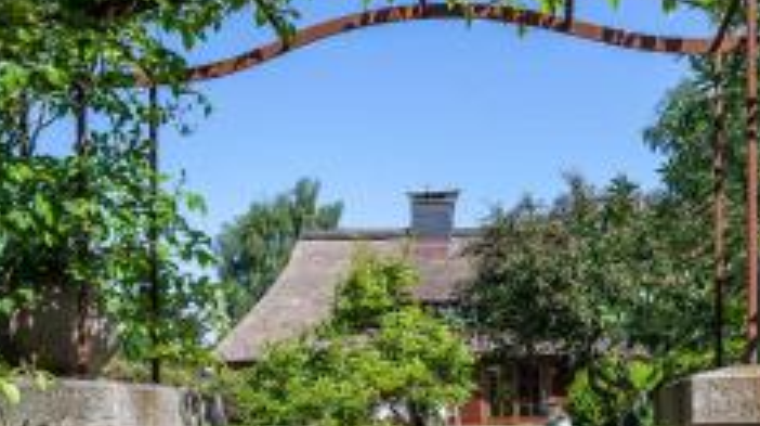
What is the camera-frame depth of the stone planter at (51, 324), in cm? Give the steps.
Opposite edges: (1, 334), (116, 334)
True span parallel to the image plane ≈ 32.5 cm
Span in the image = 116 - 1 = 115 px
Focal length ≈ 950 px
Distance = focal length · true span / span in the image = 950 · 32.5 / 115 = 268.5 cm
